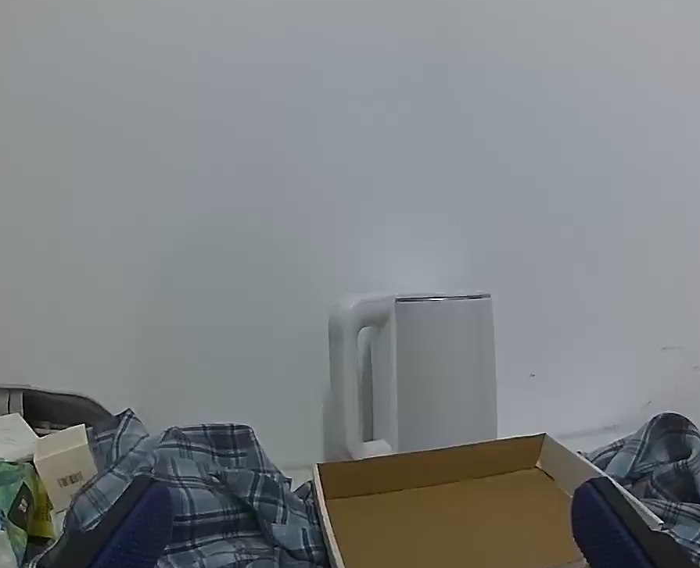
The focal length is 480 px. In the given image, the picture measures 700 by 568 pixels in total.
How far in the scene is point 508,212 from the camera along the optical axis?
598 millimetres

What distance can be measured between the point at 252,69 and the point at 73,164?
263mm

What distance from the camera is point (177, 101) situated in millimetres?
558

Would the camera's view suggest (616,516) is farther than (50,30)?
No

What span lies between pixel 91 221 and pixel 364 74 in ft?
1.291

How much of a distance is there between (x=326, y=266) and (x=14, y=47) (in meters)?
0.592

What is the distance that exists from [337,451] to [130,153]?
1.446 feet

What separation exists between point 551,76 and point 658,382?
489 mm

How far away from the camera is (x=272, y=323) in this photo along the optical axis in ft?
1.875

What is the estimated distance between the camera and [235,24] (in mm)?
562

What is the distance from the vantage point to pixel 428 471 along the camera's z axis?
420 mm

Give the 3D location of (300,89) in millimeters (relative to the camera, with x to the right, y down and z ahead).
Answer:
(-63, -248, 572)

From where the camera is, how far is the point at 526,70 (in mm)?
600

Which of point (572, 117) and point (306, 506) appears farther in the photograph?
point (572, 117)

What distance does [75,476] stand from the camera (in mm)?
364

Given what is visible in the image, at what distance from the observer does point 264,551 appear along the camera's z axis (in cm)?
32.7

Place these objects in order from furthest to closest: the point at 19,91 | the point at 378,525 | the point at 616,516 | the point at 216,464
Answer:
the point at 19,91, the point at 216,464, the point at 378,525, the point at 616,516

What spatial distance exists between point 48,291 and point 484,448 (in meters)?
0.560

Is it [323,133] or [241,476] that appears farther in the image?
[323,133]

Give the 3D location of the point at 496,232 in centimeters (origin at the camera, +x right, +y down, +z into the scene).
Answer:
(18.6, -6.9, 59.6)

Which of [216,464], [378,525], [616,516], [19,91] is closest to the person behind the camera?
[616,516]

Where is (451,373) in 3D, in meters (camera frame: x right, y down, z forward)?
(0.101, 0.088, 0.463)

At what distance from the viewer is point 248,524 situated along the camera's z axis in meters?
0.365
